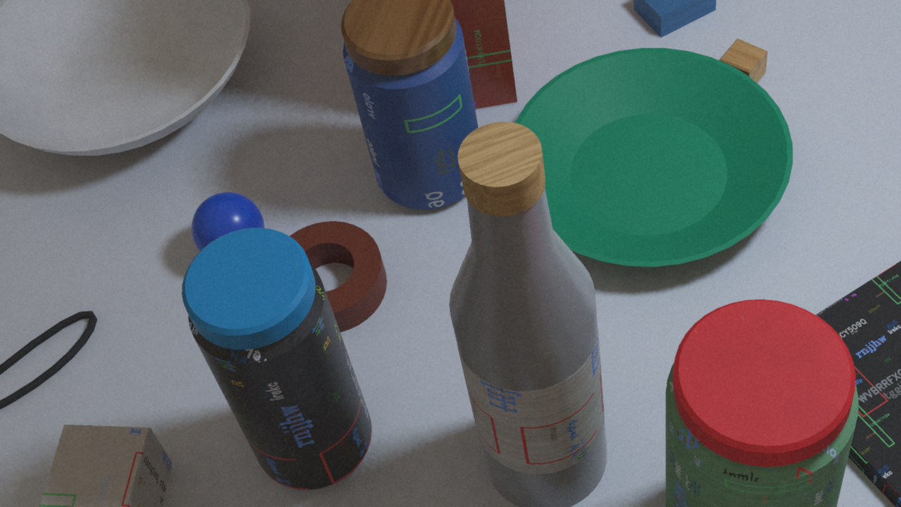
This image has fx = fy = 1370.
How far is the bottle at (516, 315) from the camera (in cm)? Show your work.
True span ~ 5.8 cm
Edges: (452, 321), (595, 309)
Span in the image = sqrt((595 - 452)**2 + (321 - 309)**2) = 144 px
Depth = focal length * true span / span in the image = 1370 * 5.8 / 144 = 55.2 cm
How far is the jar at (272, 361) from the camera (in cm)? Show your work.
True span ~ 5.8 cm
Edges: (220, 388), (339, 329)
Span in the image = sqrt((339 - 220)**2 + (388 - 329)**2) = 133 px
Depth = focal length * true span / span in the image = 1370 * 5.8 / 133 = 59.7 cm
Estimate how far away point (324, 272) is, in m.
0.755
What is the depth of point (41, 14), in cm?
87.2
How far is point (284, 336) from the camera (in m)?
0.572
